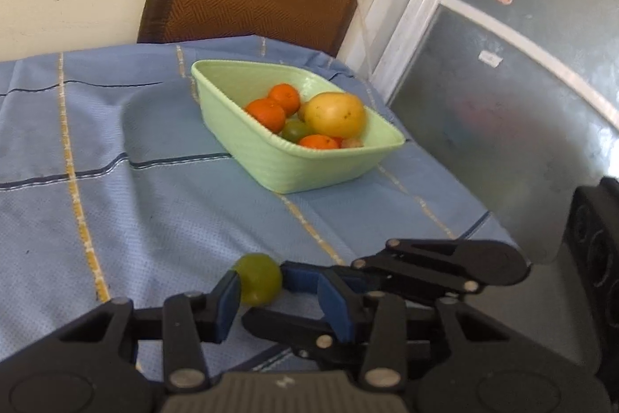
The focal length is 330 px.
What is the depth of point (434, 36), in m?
0.513
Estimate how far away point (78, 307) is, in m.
0.135
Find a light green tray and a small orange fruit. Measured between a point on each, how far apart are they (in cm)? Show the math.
Light green tray: at (287, 168), depth: about 23.6 cm
Small orange fruit: at (267, 111), depth: about 30.0 cm
Gap across the image: about 6.2 cm
Depth gap = 30.0 - 23.6 = 6.4 cm
Total distance = sqrt(gap across the image^2 + depth gap^2) = sqrt(6.2^2 + 6.4^2) = 8.9 cm
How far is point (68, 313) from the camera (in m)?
0.131
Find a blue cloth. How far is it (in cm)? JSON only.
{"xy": [170, 210], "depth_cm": 20.6}
